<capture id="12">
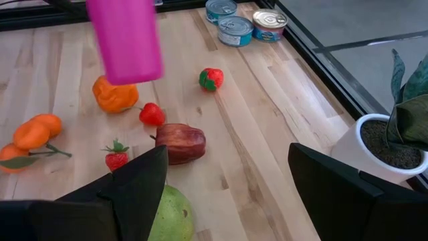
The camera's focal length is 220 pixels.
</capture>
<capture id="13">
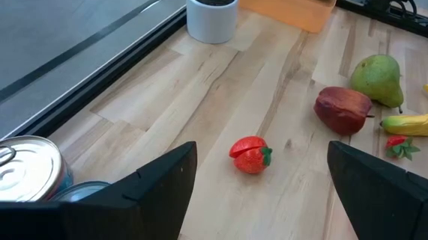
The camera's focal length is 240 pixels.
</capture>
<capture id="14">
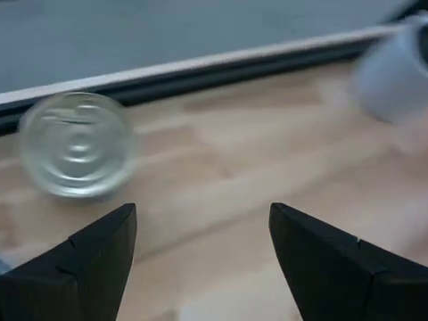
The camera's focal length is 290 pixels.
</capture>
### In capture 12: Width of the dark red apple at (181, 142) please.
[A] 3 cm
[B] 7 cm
[B]

